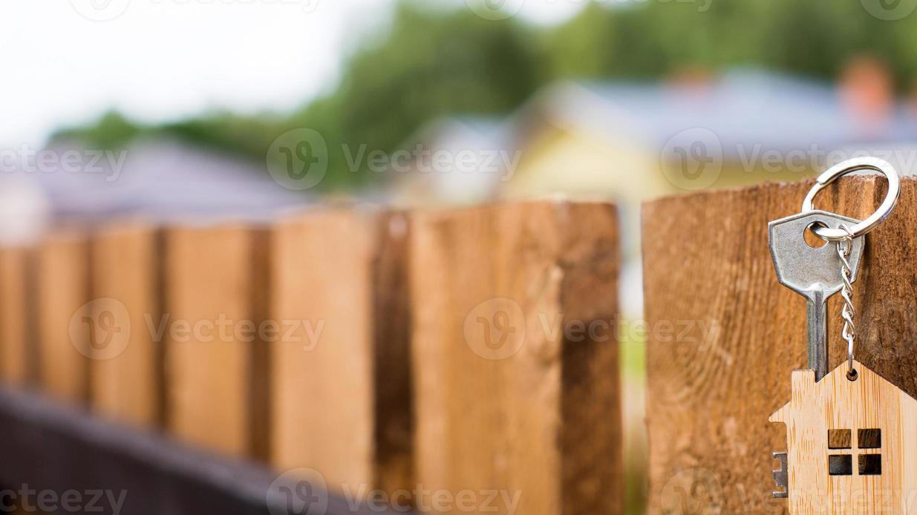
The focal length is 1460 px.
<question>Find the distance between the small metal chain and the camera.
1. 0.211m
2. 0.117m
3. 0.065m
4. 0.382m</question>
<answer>4</answer>
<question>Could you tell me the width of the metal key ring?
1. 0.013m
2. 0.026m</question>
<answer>2</answer>
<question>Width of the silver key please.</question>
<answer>0.021m.</answer>
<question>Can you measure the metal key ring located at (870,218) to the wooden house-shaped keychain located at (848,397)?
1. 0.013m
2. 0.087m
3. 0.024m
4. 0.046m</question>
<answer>4</answer>
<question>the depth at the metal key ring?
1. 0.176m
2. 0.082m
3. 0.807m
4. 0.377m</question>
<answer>4</answer>
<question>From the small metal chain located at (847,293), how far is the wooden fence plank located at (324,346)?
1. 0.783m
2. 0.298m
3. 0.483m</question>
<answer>2</answer>
